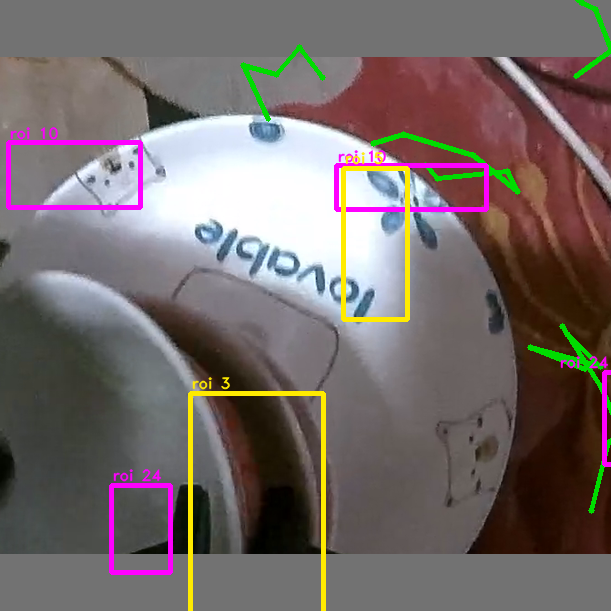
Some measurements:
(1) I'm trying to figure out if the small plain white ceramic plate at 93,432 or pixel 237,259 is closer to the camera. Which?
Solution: The small plain white ceramic plate at 93,432
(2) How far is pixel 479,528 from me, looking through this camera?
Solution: About 14.9 cm
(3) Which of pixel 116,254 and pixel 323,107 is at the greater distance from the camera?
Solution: Pixel 323,107
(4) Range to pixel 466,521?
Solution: About 15.4 cm
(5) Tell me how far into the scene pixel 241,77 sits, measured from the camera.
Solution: About 26.4 cm
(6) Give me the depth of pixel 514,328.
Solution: About 22.8 cm
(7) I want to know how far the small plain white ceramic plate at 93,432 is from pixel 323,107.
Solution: About 18.9 cm
